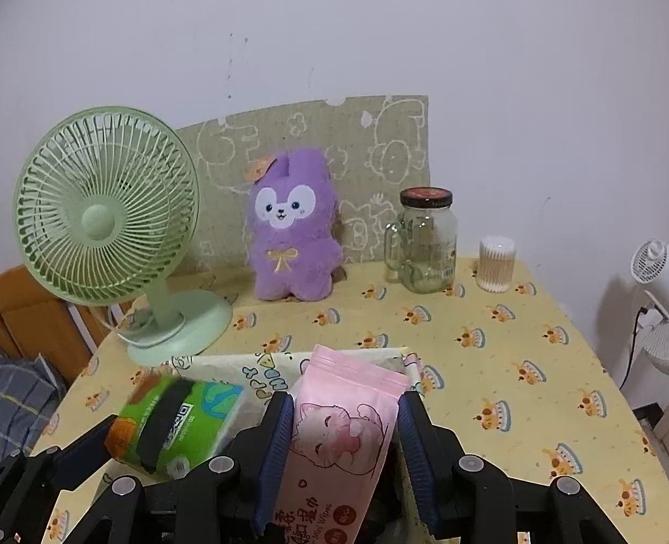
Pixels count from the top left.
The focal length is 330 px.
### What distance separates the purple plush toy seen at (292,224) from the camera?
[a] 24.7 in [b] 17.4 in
b

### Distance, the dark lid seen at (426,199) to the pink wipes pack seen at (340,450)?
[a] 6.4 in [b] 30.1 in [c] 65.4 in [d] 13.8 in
d

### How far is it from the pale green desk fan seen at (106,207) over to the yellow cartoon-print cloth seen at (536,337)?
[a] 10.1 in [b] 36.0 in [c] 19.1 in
c

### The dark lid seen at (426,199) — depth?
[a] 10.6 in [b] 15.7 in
b

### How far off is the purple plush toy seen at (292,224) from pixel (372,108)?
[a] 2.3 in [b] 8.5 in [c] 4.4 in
b

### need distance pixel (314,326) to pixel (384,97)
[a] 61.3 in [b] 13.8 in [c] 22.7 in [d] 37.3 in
b

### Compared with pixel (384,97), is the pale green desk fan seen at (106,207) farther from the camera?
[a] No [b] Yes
a

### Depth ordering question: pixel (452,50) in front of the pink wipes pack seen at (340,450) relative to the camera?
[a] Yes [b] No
b

